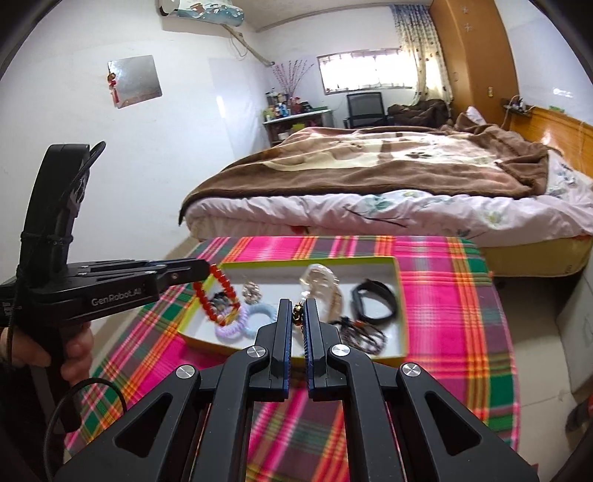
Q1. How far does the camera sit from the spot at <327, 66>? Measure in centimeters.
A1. About 213.1 centimeters.

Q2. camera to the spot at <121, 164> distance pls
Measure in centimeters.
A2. About 103.8 centimeters.

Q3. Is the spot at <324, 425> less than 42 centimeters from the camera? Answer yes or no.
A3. Yes.

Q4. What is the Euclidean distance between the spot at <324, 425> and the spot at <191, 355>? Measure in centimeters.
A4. About 19.7 centimeters.

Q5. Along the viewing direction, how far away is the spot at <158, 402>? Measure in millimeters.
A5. About 47 millimeters.

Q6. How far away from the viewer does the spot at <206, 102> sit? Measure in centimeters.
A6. About 158.8 centimeters.

